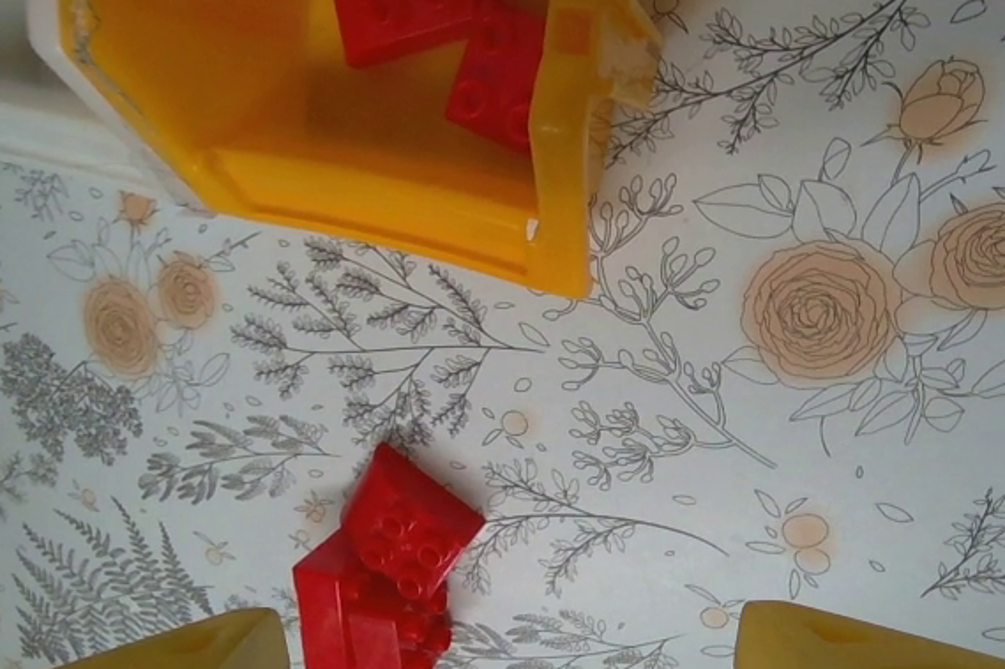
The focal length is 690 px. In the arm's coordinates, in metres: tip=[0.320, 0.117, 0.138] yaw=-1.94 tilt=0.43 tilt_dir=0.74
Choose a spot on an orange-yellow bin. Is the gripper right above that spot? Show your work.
Orange-yellow bin: pixel (212, 46)
Where the gripper would land: (666, 392)
Gap right in the image ≈ -0.113 m
Gap up in the image ≈ 0.098 m
Image right, in the arm's axes = (cos(yaw), sin(yaw)) = (cos(-1.94), sin(-1.94)) = (-0.361, -0.933)
Image up, in the arm's axes = (-sin(yaw), cos(yaw)) = (0.933, -0.361)
Move = gap right * image right + gap up * image up = -0.113 * (-0.361, -0.933) + 0.098 * (0.933, -0.361) = (0.132, 0.070) m
Target = tip + move = (0.320, 0.117) + (0.132, 0.070) = (0.452, 0.187) m
Distance to move = sqrt(0.132^2 + 0.070^2) = 0.149 m
Lined up (within 0.02 m)? 0.149 >= 0.02, so no
